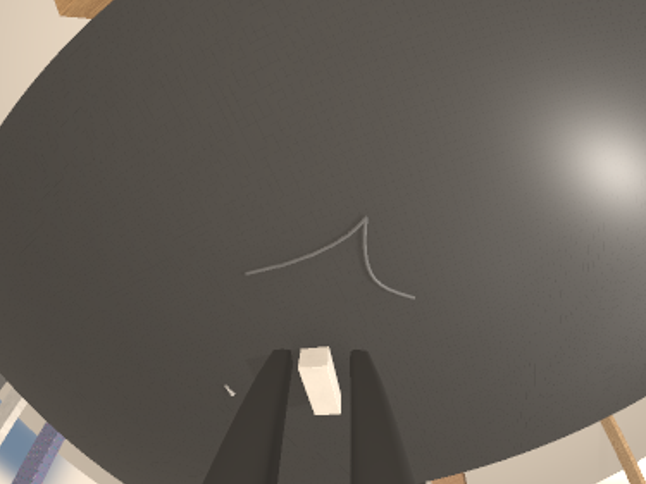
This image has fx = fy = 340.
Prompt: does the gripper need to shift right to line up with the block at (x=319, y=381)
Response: nope

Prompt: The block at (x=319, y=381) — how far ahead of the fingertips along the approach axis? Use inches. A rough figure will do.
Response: The block at (x=319, y=381): 10 inches.

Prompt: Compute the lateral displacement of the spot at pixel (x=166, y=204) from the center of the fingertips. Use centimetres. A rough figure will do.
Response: Maybe 23 centimetres left.

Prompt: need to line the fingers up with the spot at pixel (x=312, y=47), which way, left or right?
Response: Confirmed: left.

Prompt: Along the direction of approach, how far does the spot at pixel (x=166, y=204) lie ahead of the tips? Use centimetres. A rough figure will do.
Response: Close to 30 centimetres.

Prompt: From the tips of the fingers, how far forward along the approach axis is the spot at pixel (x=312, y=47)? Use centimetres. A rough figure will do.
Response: The spot at pixel (x=312, y=47): 30 centimetres.

